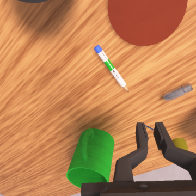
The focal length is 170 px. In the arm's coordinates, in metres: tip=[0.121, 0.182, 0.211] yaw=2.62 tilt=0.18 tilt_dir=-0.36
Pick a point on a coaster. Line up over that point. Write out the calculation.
Coaster: pixel (146, 19)
Where the gripper would land: (144, 57)
Offset right in the picture ≈ -0.004 m
Offset up in the picture ≈ 0.055 m
Picture right, in the arm's axes = (cos(yaw), sin(yaw)) = (cos(2.62), sin(2.62)) = (-0.867, 0.498)
Picture up, in the arm's axes = (-sin(yaw), cos(yaw)) = (-0.498, -0.867)
Move = offset right * picture right + offset up * picture up = -0.004 * (-0.867, 0.498) + 0.055 * (-0.498, -0.867) = (-0.024, -0.050) m
Goal = tip + move = (0.121, 0.182) + (-0.024, -0.050) = (0.097, 0.132) m
Length of the move = sqrt((-0.024)^2 + (-0.050)^2) = 0.055 m
Lined up to begin with (within 0.02 m)? 0.055 >= 0.02, so no
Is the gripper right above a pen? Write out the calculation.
Pen: pixel (110, 67)
Where the gripper would land: (144, 57)
Offset right in the picture ≈ -0.052 m
Offset up in the picture ≈ -0.015 m
Picture right, in the arm's axes = (cos(yaw), sin(yaw)) = (cos(2.62), sin(2.62)) = (-0.867, 0.498)
Picture up, in the arm's axes = (-sin(yaw), cos(yaw)) = (-0.498, -0.867)
Move = offset right * picture right + offset up * picture up = -0.052 * (-0.867, 0.498) + (-0.015) * (-0.498, -0.867) = (0.053, -0.013) m
Goal = tip + move = (0.121, 0.182) + (0.053, -0.013) = (0.174, 0.169) m
Length of the move = sqrt(0.053^2 + (-0.013)^2) = 0.055 m
Lined up (within 0.02 m)? 0.055 >= 0.02, so no
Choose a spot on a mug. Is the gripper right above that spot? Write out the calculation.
Mug: pixel (93, 159)
Where the gripper would land: (144, 57)
Offset right in the picture ≈ -0.074 m
Offset up in the picture ≈ -0.172 m
Picture right, in the arm's axes = (cos(yaw), sin(yaw)) = (cos(2.62), sin(2.62)) = (-0.867, 0.498)
Picture up, in the arm's axes = (-sin(yaw), cos(yaw)) = (-0.498, -0.867)
Move = offset right * picture right + offset up * picture up = -0.074 * (-0.867, 0.498) + (-0.172) * (-0.498, -0.867) = (0.150, 0.112) m
Goal = tip + move = (0.121, 0.182) + (0.150, 0.112) = (0.271, 0.294) m
Length of the move = sqrt(0.150^2 + 0.112^2) = 0.187 m
Lined up (within 0.02 m)? 0.187 >= 0.02, so no
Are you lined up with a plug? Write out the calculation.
Plug: pixel (177, 92)
Where the gripper would land: (144, 57)
Offset right in the picture ≈ 0.058 m
Offset up in the picture ≈ -0.049 m
Picture right, in the arm's axes = (cos(yaw), sin(yaw)) = (cos(2.62), sin(2.62)) = (-0.867, 0.498)
Picture up, in the arm's axes = (-sin(yaw), cos(yaw)) = (-0.498, -0.867)
Move = offset right * picture right + offset up * picture up = 0.058 * (-0.867, 0.498) + (-0.049) * (-0.498, -0.867) = (-0.026, 0.071) m
Goal = tip + move = (0.121, 0.182) + (-0.026, 0.071) = (0.095, 0.253) m
Length of the move = sqrt((-0.026)^2 + 0.071^2) = 0.076 m
Lined up (within 0.02 m)? 0.076 >= 0.02, so no
